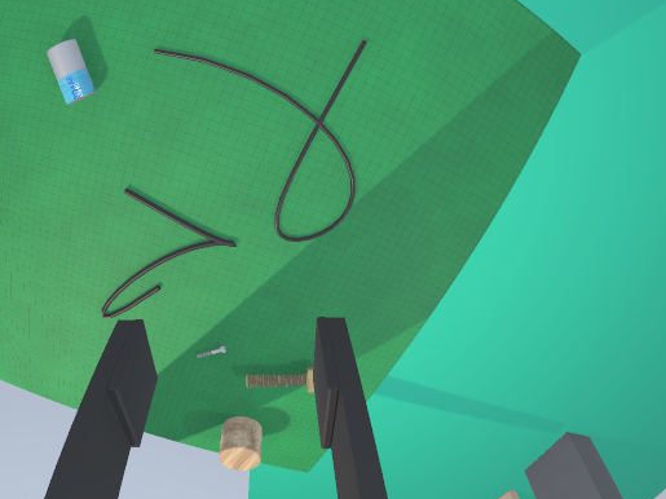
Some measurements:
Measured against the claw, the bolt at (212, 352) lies left.
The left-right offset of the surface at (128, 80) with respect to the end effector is 0.104 meters to the left.
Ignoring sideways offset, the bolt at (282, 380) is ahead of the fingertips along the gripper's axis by 0.241 meters.
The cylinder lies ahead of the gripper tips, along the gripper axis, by 0.214 meters.
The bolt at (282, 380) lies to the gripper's right.
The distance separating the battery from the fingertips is 0.287 meters.
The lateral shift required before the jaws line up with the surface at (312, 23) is 0.044 meters to the right.
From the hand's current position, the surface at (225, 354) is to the left.
